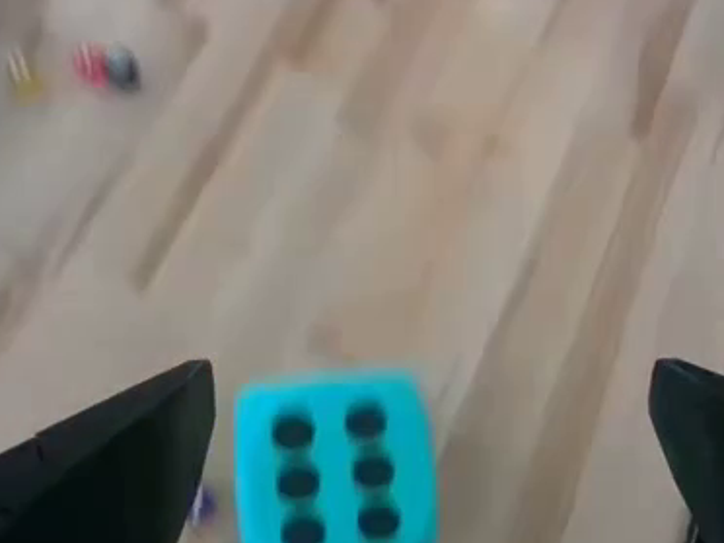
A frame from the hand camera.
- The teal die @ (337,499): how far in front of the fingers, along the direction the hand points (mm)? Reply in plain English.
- Along the tool axis, the teal die @ (337,499) sits beyond the tool tip by 102 mm.
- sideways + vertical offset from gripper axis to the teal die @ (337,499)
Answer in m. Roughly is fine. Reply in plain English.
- In the tool frame, pointing the fingers straight at the teal die @ (337,499) calls for a shift of 0.03 m left and 0.11 m down.
